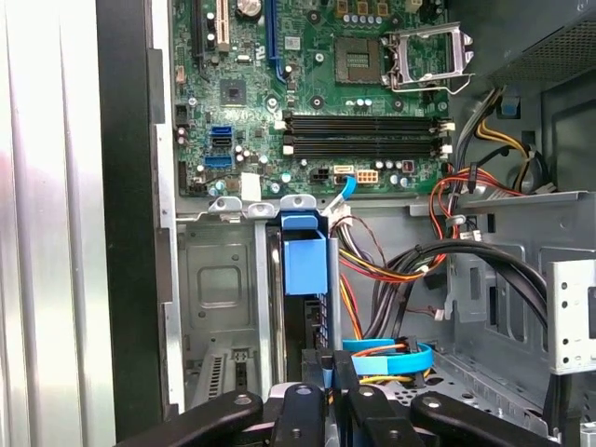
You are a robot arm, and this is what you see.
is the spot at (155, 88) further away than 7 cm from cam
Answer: yes
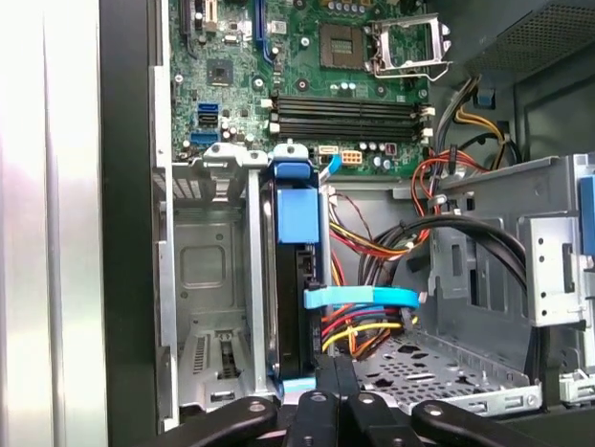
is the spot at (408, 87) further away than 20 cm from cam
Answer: yes
